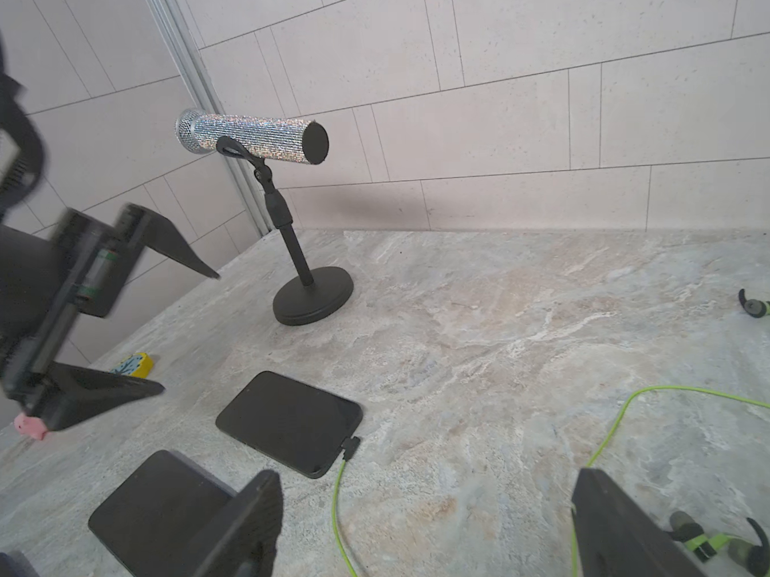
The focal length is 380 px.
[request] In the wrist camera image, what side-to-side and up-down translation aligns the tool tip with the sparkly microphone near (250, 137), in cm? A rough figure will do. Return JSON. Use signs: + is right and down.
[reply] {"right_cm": -19, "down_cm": -2}
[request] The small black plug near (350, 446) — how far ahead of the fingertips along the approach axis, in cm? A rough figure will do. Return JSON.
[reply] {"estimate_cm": 18}
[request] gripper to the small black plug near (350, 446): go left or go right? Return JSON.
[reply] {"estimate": "left"}
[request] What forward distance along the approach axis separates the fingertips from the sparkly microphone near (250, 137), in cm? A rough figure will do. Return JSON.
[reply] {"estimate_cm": 37}
